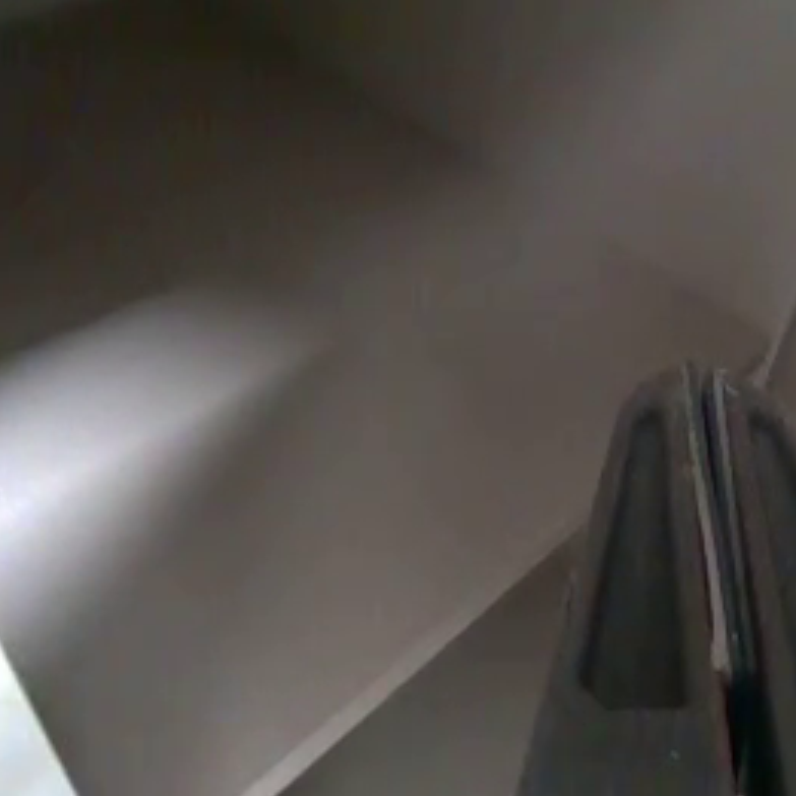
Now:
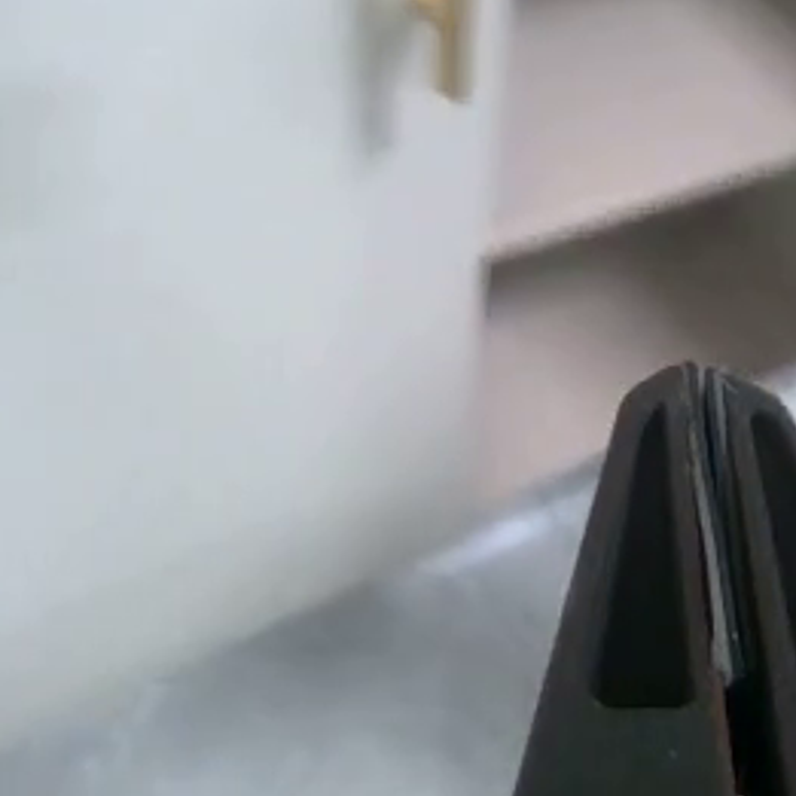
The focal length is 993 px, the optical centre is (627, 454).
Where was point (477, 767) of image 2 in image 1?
out of view
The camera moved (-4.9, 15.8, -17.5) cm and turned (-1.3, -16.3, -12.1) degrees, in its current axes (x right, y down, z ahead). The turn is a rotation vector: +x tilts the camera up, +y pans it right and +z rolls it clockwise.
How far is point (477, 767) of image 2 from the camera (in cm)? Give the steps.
In image 1: out of view, so can't triangulate
Depth ≈ 75.0 cm
